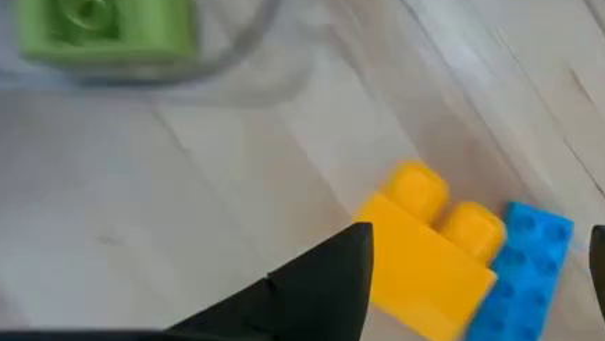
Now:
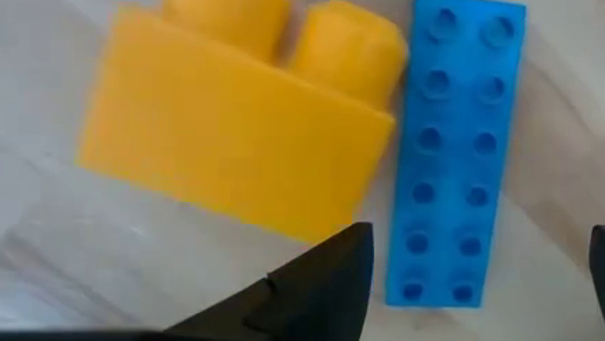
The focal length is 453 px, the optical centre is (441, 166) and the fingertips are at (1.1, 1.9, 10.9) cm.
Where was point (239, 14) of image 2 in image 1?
[425, 203]
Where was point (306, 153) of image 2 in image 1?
[443, 285]
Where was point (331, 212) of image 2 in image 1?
[449, 325]
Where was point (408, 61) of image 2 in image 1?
[505, 241]
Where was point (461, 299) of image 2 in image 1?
out of view
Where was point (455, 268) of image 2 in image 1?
out of view
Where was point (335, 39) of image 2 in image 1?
[467, 221]
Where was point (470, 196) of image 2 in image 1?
[523, 333]
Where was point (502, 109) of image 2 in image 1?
[552, 280]
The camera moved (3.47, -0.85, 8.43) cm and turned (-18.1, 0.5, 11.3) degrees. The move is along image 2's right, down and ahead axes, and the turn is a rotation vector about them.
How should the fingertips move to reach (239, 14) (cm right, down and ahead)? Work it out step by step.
Same point in image 1: (425, 203)
Lens distortion: small
With the camera's turn undone = (425, 203) rotated by (18.1, -0.5, -11.3) degrees = (414, 62)
Disparity in x = 414 - 239 = 175 px
Pixels from centre = 414 - 441 = -27 px
Depth = (focal length * move right - pixels from centre * move ahead) / disparity = (453 * 3.47 - (-27) * 8.43) / 175 = (1571.91 - (-227.61)) / 175 = 1799.52 / 175 = 10.3 cm
Right of the camera = (x - centre x) * depth / focal length = (239 - 441) * 10.3 / 453 = -4.6 cm
Down from the camera = (y - centre y) * depth / focal length = (14 - 166) * 10.3 / 453 = -3.5 cm
Offset = (right, down, depth) - fingertips = (-4.6, -3.5, 10.3) - (1.1, 1.9, 10.9) = (-5.7, -5.4, -0.6) cm
If I closed now, would that point be between the fingertips? no
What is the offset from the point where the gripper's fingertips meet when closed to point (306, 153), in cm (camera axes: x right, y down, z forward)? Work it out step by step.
Same point in image 1: (443, 285)
Lens distortion: small
With the camera's turn undone = (443, 285) rotated by (18.1, -0.5, -11.3) degrees = (448, 138)
Disparity in x = 448 - 306 = 142 px
Pixels from centre = 448 - 441 = 7 px
Depth = (focal length * move right - pixels from centre * move ahead) / disparity = (453 * 3.47 - 7 * 8.43) / 142 = (1571.91 - 59.01) / 142 = 1512.9 / 142 = 10.7 cm
Right of the camera = (x - centre x) * depth / focal length = (306 - 441) * 10.7 / 453 = -3.2 cm
Down from the camera = (y - centre y) * depth / focal length = (153 - 166) * 10.7 / 453 = -0.3 cm
Offset = (right, down, depth) - fingertips = (-3.2, -0.3, 10.7) - (1.1, 1.9, 10.9) = (-4.3, -2.2, -0.2) cm
If I closed now, would that point be between the fingertips? no
